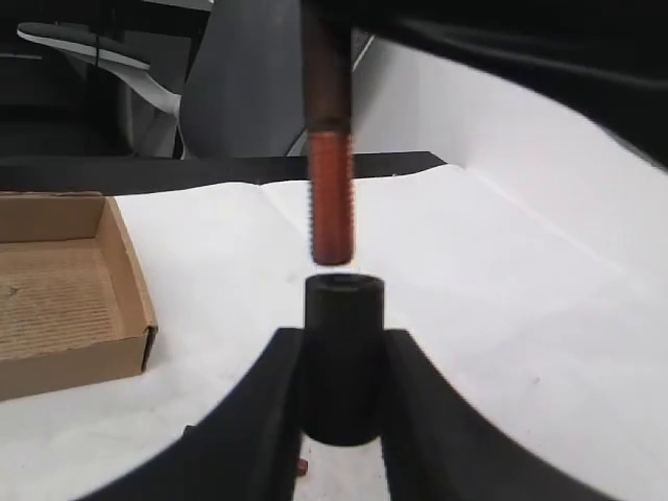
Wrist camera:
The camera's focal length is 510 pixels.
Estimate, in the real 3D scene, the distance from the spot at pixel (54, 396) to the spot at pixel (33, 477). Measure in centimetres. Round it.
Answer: 5
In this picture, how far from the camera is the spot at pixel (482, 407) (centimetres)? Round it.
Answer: 39
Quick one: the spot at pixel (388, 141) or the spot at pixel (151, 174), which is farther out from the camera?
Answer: spot at pixel (388, 141)
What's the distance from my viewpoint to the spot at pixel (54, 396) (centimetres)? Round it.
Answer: 30
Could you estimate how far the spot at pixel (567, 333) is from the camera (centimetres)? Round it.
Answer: 51
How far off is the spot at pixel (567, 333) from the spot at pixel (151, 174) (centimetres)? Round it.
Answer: 45
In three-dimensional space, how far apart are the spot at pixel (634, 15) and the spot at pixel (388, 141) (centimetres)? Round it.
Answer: 87
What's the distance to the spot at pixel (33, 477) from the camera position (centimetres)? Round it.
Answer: 26
